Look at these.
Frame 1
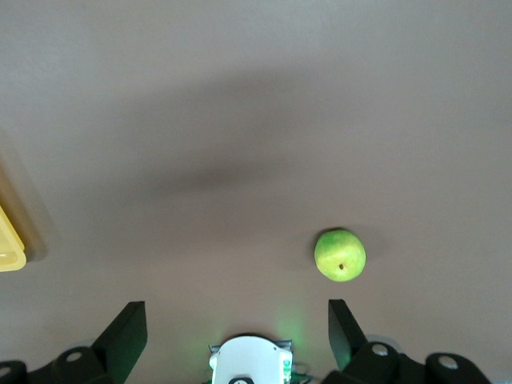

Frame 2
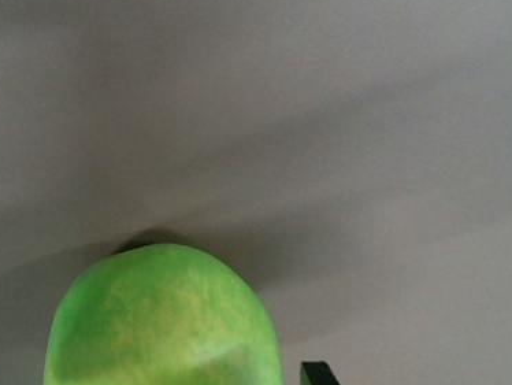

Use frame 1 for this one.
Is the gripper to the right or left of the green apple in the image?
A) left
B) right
A
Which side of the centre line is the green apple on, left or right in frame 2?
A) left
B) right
A
